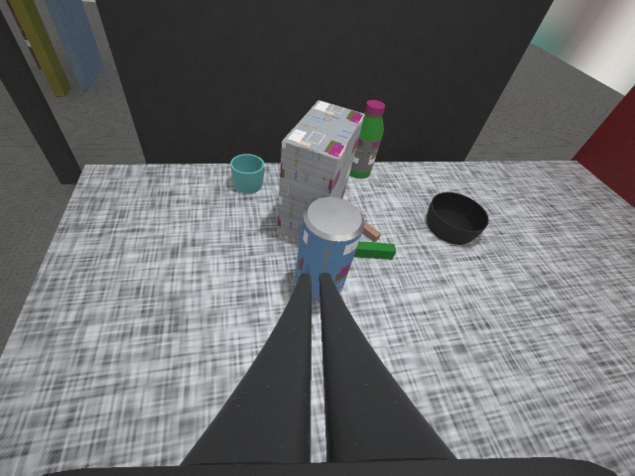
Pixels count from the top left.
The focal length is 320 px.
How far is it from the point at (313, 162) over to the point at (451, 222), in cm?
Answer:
29.3 centimeters
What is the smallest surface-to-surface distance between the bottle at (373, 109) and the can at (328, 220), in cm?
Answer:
21.1 centimeters
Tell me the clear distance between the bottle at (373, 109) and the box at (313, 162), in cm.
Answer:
6.7 centimeters
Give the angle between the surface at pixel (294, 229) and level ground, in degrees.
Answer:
90 degrees
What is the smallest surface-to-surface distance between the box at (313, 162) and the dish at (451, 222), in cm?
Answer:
13.8 centimeters
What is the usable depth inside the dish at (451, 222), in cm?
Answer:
3.3 centimeters
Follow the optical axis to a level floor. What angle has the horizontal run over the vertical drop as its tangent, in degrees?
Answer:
43 degrees
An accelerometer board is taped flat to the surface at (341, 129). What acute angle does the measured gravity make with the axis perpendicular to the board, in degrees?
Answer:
0 degrees
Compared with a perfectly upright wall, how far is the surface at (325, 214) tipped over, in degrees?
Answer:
90 degrees
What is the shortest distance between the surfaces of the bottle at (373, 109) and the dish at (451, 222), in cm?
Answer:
12.5 centimeters
